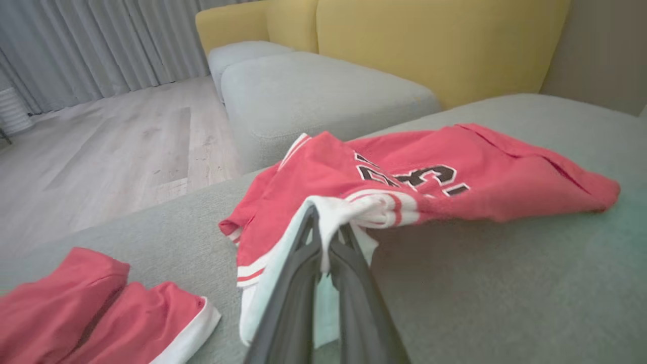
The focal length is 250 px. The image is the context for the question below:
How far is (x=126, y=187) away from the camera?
3.537ft

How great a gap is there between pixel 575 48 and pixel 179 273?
1.04 meters

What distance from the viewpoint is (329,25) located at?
1.24 m

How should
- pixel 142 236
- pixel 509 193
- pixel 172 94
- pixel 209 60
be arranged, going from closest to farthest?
1. pixel 509 193
2. pixel 142 236
3. pixel 209 60
4. pixel 172 94

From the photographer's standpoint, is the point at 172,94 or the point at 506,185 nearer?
the point at 506,185

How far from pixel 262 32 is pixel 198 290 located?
2.67 meters

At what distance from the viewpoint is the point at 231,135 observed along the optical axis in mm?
1420

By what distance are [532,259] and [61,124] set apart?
314.1cm

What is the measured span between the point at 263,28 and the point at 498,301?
2.75m

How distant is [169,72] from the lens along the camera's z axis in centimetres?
282.1

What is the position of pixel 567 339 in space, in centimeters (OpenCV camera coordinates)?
(16.4, 9.8, 15.6)

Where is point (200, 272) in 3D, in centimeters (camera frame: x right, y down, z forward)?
(-11.2, 7.2, 22.3)

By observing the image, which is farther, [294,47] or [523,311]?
[294,47]

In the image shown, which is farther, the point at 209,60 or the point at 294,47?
the point at 209,60

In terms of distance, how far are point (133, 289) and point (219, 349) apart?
75 mm

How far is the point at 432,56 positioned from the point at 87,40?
11.264ft

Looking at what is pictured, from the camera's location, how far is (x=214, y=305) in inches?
7.67

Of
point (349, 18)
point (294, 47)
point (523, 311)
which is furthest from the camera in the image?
point (294, 47)

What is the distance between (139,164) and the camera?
4.107 ft

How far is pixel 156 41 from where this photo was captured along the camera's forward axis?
2640 mm

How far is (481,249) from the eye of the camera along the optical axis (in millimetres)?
209

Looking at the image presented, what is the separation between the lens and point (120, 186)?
1.09 meters

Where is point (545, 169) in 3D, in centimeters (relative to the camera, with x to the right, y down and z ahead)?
(22.0, -2.4, 23.8)
